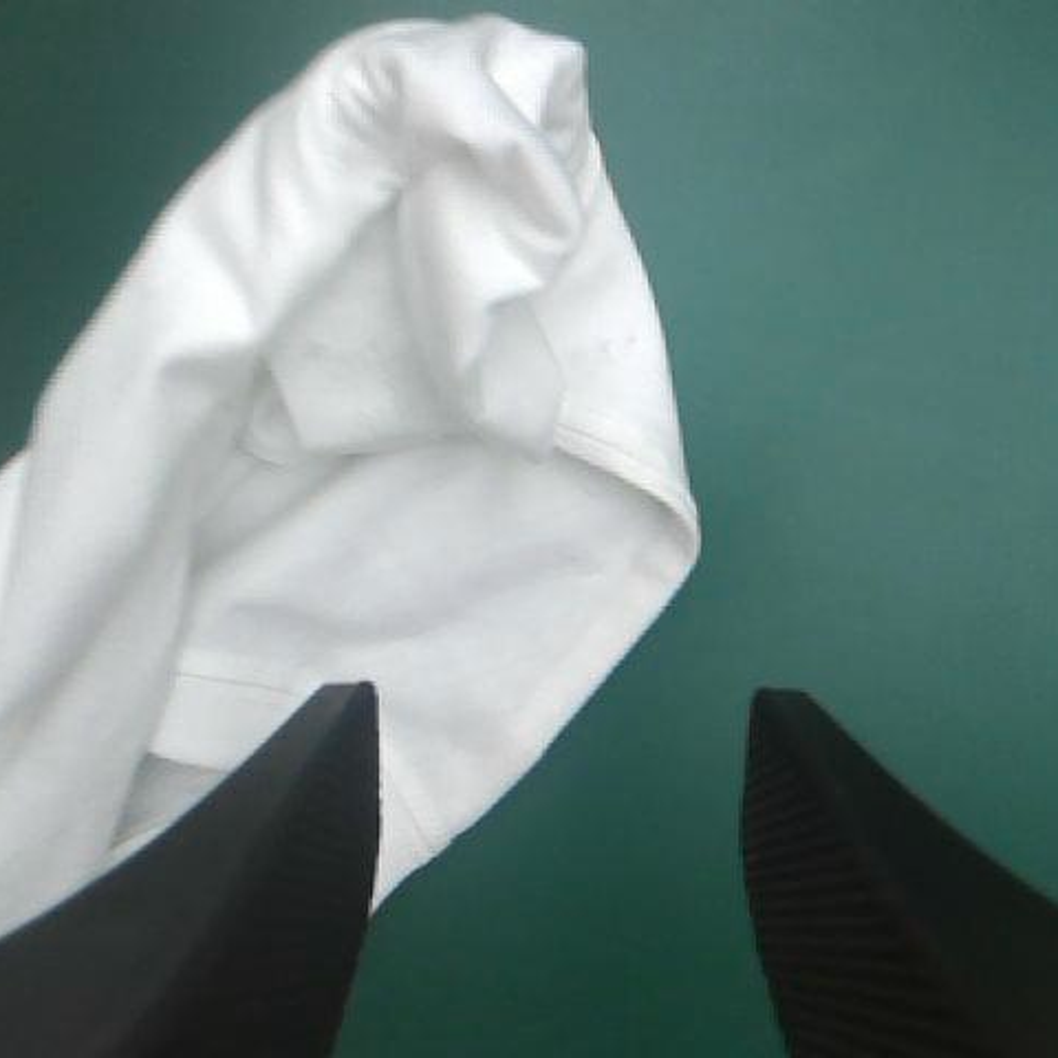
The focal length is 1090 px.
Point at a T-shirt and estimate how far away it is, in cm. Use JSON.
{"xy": [397, 395], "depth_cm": 20.6}
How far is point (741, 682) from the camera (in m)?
0.25
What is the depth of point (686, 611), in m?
0.25
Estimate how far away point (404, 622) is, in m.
0.24
